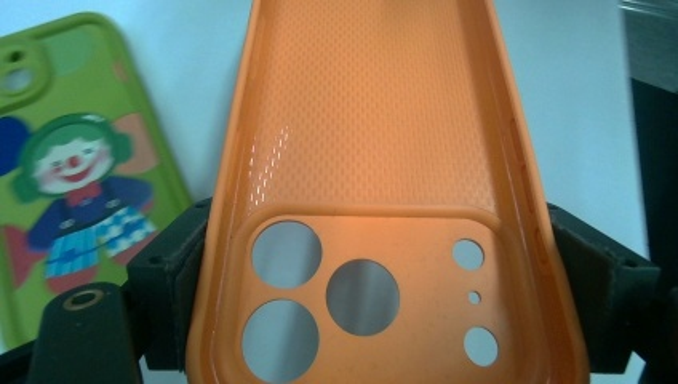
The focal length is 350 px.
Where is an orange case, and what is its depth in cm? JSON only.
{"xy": [368, 144], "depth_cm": 8.9}
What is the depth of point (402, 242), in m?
0.08
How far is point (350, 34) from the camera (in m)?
0.11
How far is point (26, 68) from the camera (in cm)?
15.9
